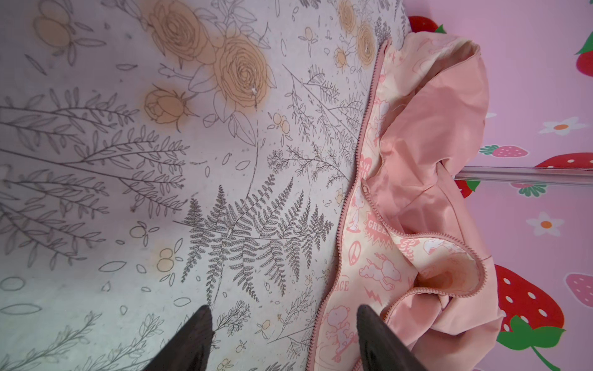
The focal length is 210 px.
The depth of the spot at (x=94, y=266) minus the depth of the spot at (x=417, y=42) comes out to -8.1 inches.
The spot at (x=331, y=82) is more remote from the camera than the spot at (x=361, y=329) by 5.0 inches.
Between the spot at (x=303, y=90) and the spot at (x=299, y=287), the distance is 6.8 inches.
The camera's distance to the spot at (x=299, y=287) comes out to 8.1 inches.
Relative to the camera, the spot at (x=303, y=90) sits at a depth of 7.3 inches.
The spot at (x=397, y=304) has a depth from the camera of 11.2 inches.
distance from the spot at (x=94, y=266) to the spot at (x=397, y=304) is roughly 12.7 inches
